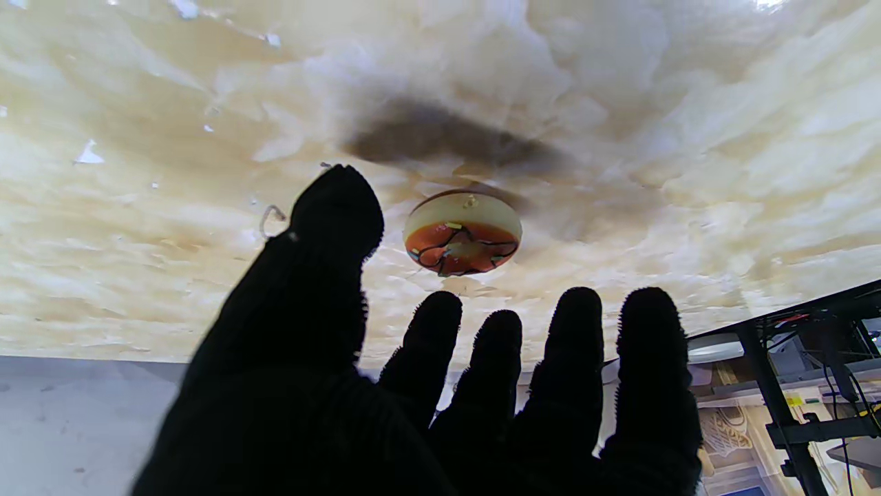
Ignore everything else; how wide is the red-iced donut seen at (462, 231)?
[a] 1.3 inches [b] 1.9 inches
b
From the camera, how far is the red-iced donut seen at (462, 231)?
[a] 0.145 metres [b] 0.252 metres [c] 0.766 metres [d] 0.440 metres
a
